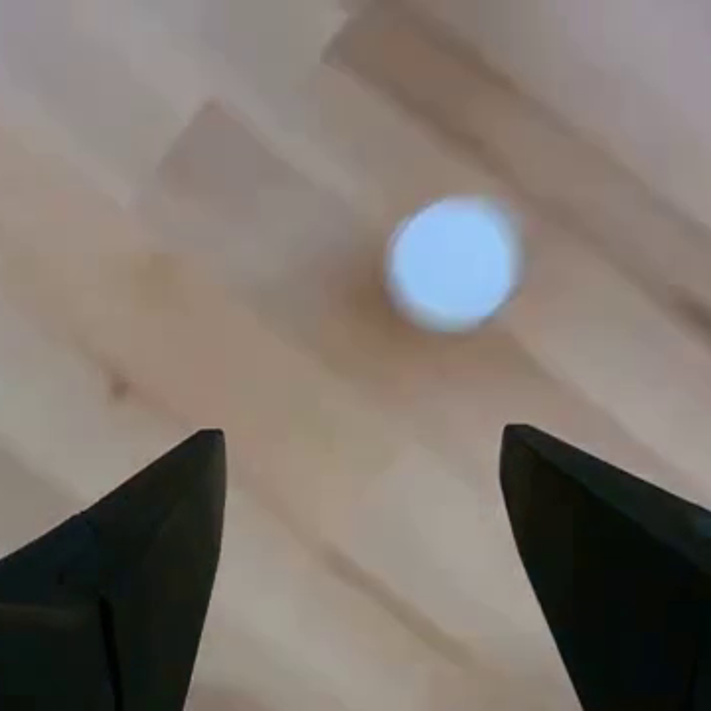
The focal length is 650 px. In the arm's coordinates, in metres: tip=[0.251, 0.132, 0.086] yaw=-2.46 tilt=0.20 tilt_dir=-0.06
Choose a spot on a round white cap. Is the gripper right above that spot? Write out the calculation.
Round white cap: pixel (457, 261)
Where the gripper would land: (393, 343)
Gap right in the picture ≈ 0.014 m
Gap up in the picture ≈ 0.031 m
Picture right, in the arm's axes = (cos(yaw), sin(yaw)) = (cos(-2.46), sin(-2.46)) = (-0.777, -0.630)
Picture up, in the arm's axes = (-sin(yaw), cos(yaw)) = (0.630, -0.777)
Move = gap right · picture right + gap up · picture up = 0.014 · (-0.777, -0.630) + 0.031 · (0.630, -0.777) = (0.009, -0.033) m
Target = tip + move = (0.251, 0.132) + (0.009, -0.033) = (0.260, 0.099) m
Distance to move = √(0.009² + (-0.033)²) = 0.034 m
Lined up (within 0.02 m)? 0.034 ≥ 0.02, so no
